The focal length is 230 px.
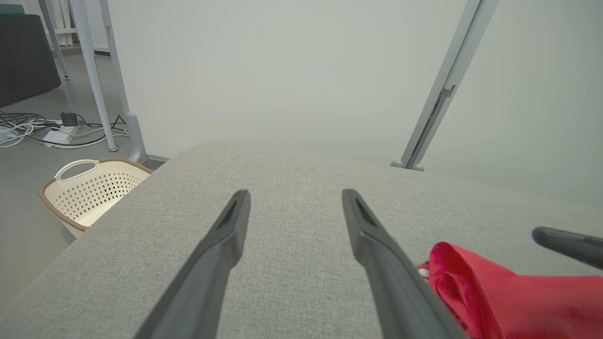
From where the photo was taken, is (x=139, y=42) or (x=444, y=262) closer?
(x=444, y=262)

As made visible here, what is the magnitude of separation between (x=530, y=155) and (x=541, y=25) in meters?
0.38

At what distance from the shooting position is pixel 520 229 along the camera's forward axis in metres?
0.33

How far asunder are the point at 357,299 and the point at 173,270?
17.4cm

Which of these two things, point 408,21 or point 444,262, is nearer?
point 444,262

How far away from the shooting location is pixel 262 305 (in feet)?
0.64

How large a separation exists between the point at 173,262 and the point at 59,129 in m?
1.35

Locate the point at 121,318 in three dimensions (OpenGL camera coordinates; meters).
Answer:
(-0.145, -0.112, -0.176)

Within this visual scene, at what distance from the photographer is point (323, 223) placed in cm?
28.5

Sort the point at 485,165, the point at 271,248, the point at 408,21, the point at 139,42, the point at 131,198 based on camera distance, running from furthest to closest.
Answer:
1. the point at 485,165
2. the point at 139,42
3. the point at 408,21
4. the point at 131,198
5. the point at 271,248

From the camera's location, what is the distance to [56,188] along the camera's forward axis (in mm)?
629

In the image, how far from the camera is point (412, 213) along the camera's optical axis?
326 mm

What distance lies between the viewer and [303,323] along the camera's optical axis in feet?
0.62

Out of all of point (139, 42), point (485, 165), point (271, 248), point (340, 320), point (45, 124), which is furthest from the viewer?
point (45, 124)

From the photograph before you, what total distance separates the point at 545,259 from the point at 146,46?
3.335 feet

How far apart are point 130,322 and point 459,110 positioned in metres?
0.86

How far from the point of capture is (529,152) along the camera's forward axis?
717 millimetres

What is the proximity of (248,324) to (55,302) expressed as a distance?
16.6cm

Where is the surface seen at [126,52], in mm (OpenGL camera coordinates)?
(-548, 394, -689)

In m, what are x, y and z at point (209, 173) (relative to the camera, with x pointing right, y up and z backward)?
(-0.145, 0.009, -0.358)

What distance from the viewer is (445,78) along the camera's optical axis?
0.65 m

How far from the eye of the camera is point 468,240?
0.29 meters

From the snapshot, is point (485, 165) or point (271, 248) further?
point (485, 165)
